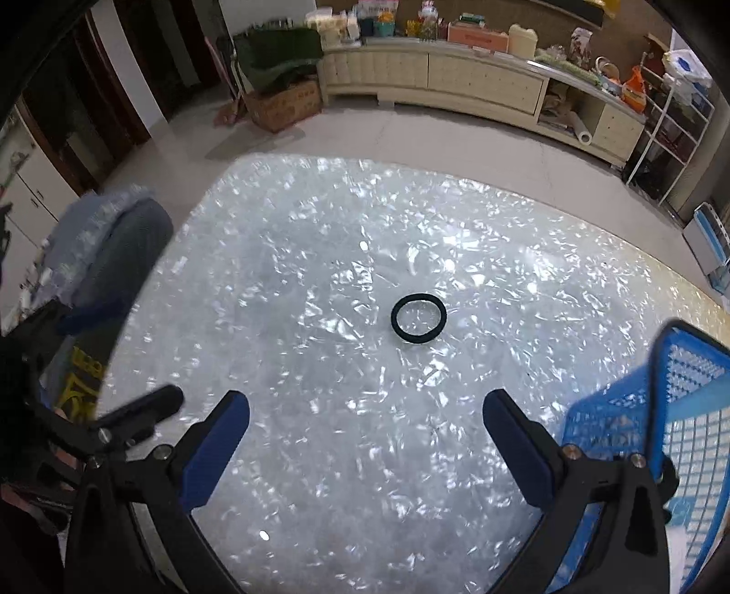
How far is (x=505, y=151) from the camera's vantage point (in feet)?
3.152

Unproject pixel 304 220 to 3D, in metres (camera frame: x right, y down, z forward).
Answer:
(-0.067, -0.096, 0.284)

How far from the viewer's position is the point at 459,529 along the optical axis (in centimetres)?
15.2

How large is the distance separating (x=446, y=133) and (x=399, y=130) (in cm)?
21.1

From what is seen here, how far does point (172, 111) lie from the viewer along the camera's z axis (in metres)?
1.824

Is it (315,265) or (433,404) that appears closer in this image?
(433,404)

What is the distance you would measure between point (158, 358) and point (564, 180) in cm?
139.2

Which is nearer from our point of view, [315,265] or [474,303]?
[474,303]

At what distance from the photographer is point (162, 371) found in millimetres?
226

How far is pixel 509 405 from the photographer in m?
0.086

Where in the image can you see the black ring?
[419,319]

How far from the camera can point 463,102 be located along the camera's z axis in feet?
3.295

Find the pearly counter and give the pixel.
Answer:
(320, 366)

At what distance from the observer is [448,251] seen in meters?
0.252

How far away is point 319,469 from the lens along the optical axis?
0.601ft

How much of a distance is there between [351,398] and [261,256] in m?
0.169

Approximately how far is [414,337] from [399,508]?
5.25 inches

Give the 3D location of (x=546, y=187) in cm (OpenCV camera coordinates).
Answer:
(71.5, -49.3, 86.5)

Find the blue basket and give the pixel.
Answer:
(675, 411)
